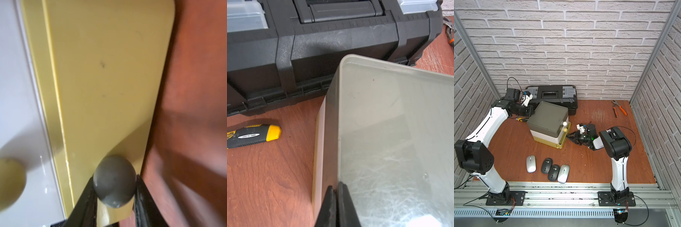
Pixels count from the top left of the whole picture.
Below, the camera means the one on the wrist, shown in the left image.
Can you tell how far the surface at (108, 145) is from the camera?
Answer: 3.1 in
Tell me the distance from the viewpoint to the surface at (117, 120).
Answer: 2.9 in
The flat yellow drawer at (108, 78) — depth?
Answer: 2.4 in
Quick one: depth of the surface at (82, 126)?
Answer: 2.7 in
